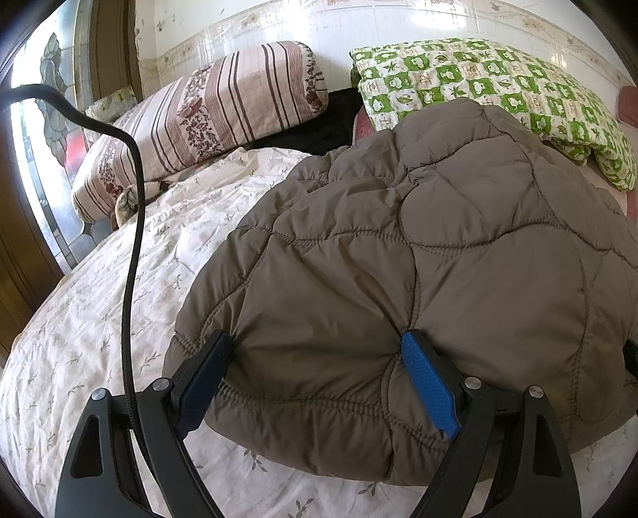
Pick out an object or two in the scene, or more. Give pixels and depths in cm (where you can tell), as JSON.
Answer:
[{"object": "striped pink pillow", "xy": [207, 120], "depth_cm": 39.0}, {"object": "quilted brown puffer jacket", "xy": [399, 247], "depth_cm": 12.7}, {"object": "white floral-print bedsheet", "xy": [100, 319]}, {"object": "black cable", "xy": [135, 259]}, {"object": "green-and-white patterned pillow", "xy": [499, 88]}]

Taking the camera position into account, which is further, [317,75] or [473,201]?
[317,75]

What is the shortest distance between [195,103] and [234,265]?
0.448m

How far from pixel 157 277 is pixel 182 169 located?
315 millimetres

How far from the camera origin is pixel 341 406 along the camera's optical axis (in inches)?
3.72

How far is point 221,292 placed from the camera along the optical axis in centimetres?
12.7

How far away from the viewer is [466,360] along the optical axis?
0.280 ft

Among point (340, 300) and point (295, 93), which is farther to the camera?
point (295, 93)

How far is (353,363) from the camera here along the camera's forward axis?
0.338 ft

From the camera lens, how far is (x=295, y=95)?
38.7 cm

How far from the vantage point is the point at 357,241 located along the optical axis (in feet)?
0.432

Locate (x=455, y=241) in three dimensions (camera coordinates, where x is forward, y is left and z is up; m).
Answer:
(0.112, -0.071, 0.013)

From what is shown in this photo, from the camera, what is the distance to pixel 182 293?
0.233 meters

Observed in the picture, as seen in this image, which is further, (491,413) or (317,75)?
(317,75)

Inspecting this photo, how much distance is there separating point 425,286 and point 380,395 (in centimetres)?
5.7

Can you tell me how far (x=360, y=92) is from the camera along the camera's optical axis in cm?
35.5

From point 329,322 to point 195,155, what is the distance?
497mm

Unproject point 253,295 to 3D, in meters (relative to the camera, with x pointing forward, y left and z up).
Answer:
(0.121, 0.032, -0.014)
